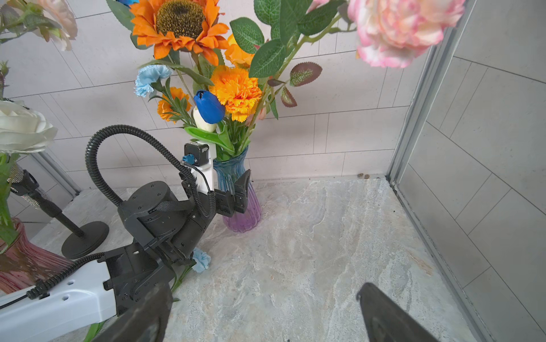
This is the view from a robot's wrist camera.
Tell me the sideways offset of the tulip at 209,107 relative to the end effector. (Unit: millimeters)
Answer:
81mm left
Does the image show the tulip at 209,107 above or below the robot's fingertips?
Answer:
above
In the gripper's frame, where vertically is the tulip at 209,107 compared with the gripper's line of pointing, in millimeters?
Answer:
51mm up
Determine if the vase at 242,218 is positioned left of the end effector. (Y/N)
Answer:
Y
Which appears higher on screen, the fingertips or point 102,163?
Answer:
point 102,163
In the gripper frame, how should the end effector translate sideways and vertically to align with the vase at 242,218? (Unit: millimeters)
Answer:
66mm left, then 223mm down
